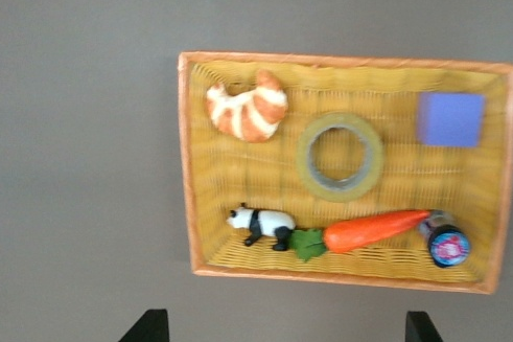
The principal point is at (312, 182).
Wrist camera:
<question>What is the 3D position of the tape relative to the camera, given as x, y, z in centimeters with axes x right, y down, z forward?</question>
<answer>(3.0, 1.1, 51.7)</answer>
